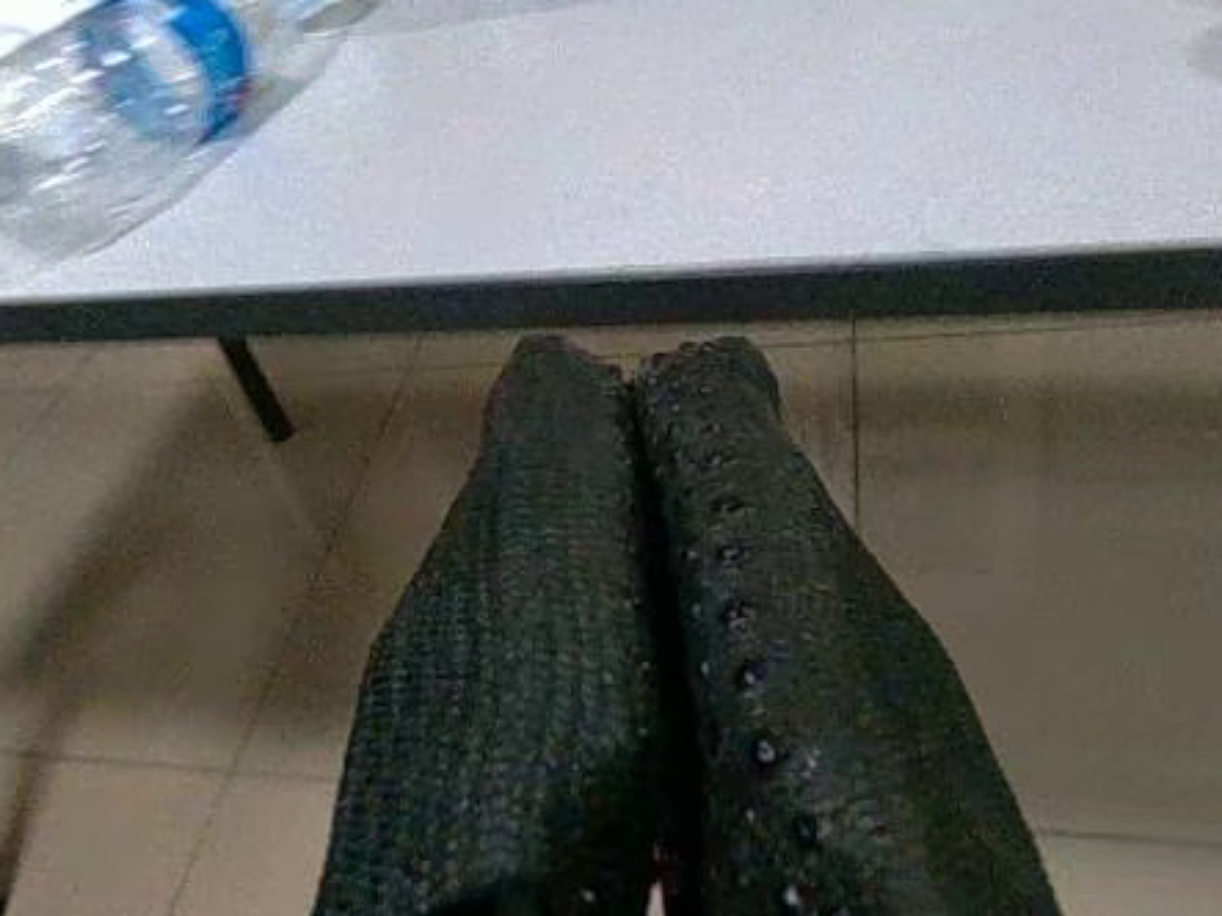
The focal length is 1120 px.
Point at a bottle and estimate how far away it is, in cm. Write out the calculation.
Position in the image: (78, 136)
Edges: (94, 3), (200, 170)
Span in pixels = sqrt((200 - 94)^2 + (170 - 3)^2) = 198 px
True span ≈ 5.8 cm
Distance = focal length * true span / span in pixels = 1120 * 5.8 / 198 = 32.8 cm
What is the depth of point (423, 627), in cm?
6.2
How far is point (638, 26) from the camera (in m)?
0.343
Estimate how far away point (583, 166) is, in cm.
28.6
